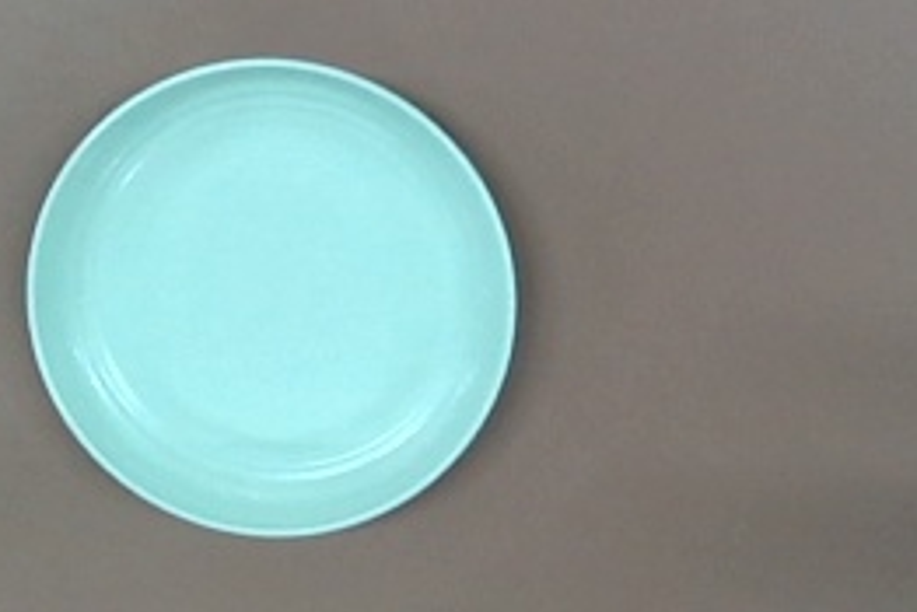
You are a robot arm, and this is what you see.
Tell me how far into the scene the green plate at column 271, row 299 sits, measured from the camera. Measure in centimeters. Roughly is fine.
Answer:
From the lens, the green plate at column 271, row 299 is about 57 cm away.
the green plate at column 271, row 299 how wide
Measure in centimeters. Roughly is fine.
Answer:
The estimated width of the green plate at column 271, row 299 is 20 cm.
